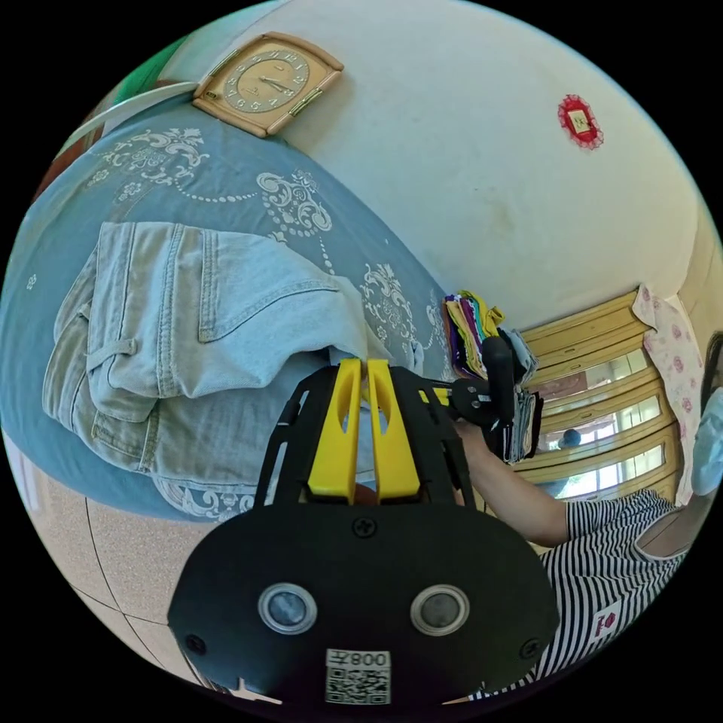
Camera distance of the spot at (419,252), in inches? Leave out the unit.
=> 43.8
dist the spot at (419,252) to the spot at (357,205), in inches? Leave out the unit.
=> 19.3
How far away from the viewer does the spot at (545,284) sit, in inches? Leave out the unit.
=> 46.6
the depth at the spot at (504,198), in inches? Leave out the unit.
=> 28.1
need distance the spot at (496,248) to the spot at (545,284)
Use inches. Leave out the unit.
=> 24.6
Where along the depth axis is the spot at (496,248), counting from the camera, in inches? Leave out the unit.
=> 39.7
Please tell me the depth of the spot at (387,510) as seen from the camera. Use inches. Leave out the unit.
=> 2.0
